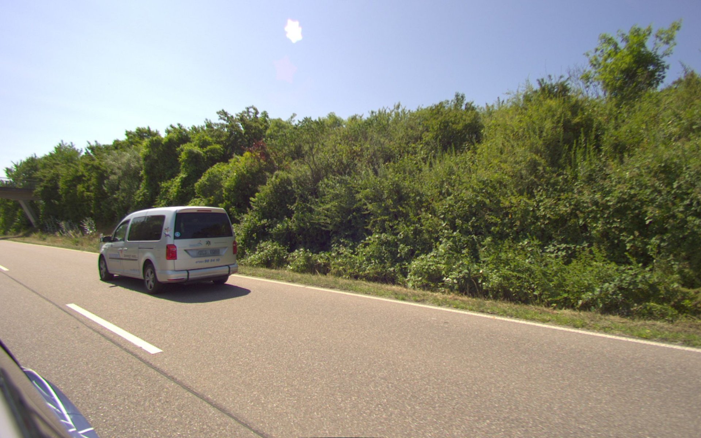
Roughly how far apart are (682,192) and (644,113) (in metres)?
4.09

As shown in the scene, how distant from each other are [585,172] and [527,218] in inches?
64.6

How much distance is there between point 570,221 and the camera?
8.17 meters

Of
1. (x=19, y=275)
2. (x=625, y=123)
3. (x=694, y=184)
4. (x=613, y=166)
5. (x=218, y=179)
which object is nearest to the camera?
(x=694, y=184)

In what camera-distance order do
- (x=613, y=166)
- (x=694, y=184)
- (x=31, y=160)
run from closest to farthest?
(x=694, y=184), (x=613, y=166), (x=31, y=160)

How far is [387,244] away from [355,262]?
1.09 m

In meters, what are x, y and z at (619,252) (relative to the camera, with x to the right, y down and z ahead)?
(5.67, 0.70, 7.54)

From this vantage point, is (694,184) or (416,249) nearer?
(694,184)

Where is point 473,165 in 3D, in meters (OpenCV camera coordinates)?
(4.07, -1.59, 11.50)

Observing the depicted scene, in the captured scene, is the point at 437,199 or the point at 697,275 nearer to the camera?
the point at 697,275

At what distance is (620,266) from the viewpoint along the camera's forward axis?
23.8 feet

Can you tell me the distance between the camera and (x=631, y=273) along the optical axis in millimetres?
6738

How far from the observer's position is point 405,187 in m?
11.4

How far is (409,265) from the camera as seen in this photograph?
30.5 ft

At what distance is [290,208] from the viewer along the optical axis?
48.4 ft

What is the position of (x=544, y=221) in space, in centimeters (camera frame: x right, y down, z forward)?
(471, 8, 860)

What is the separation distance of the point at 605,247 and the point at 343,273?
6309 mm

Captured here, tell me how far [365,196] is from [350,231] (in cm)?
124

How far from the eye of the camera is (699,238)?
6.53 m

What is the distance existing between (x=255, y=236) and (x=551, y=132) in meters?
7.90

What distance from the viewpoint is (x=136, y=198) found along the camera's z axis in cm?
2548

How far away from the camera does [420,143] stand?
15.0 m

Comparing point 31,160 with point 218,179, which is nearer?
point 218,179
